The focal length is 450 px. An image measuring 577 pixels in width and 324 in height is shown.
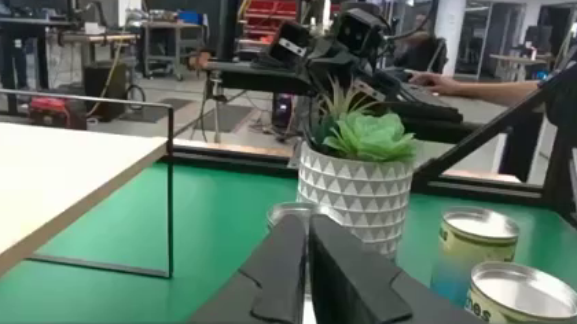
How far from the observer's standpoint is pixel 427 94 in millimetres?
1308

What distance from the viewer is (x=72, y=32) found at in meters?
4.350

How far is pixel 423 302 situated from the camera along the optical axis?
6.5cm

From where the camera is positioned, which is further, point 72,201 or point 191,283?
point 191,283

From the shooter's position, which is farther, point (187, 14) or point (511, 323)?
point (187, 14)

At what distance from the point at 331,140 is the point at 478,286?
0.224m

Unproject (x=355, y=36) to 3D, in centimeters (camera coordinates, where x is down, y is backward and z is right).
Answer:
(-16.4, -58.4, 8.6)

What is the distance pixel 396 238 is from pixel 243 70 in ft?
2.569

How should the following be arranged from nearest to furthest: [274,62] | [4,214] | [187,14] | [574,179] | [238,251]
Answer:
[4,214] → [238,251] → [274,62] → [574,179] → [187,14]

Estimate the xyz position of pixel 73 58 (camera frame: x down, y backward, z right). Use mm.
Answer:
(-1121, -4668, -2325)

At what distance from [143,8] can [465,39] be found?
3507 mm

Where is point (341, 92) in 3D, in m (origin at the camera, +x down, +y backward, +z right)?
(-0.086, -0.553, 0.064)

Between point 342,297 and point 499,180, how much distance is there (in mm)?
838

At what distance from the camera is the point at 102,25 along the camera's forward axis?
15.119ft

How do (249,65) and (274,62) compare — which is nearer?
(274,62)

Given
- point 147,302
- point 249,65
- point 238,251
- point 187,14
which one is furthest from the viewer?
point 187,14

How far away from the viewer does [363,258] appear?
0.080 m

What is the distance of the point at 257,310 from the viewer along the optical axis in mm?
61

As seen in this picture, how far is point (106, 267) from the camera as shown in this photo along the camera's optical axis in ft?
1.525

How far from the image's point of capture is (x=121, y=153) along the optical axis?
373 millimetres

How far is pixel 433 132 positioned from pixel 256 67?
19.18 inches

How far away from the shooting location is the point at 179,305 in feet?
1.375

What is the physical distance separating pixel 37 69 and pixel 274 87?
13.115 ft
